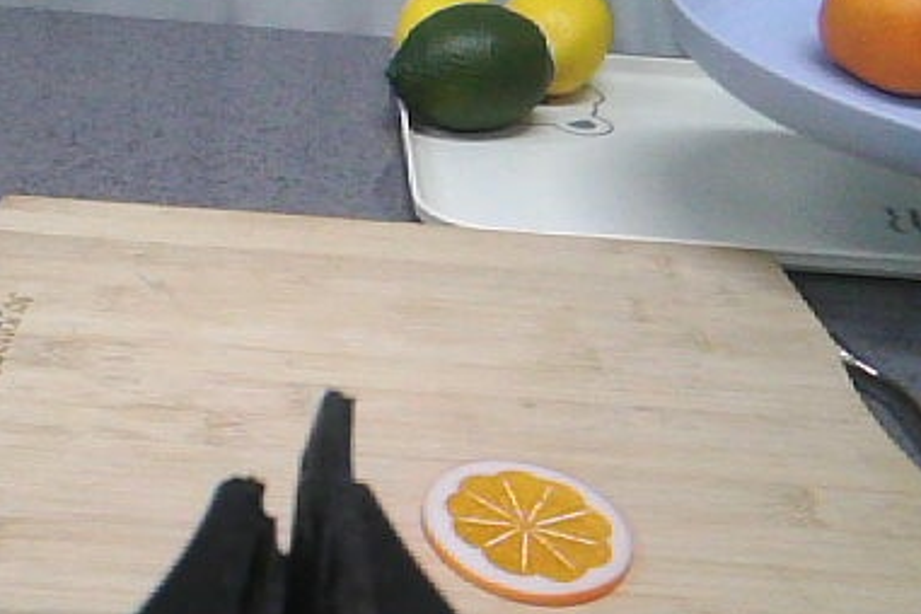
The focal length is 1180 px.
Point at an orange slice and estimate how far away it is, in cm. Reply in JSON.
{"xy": [523, 530], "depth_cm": 33.1}
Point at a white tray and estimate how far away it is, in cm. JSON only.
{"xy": [651, 155], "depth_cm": 63.3}
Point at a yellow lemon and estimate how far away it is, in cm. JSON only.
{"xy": [576, 18], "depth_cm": 66.4}
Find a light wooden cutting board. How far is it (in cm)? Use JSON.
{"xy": [119, 356], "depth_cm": 40.1}
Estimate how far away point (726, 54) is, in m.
0.465
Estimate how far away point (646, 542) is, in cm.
33.7
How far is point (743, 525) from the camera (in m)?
0.347
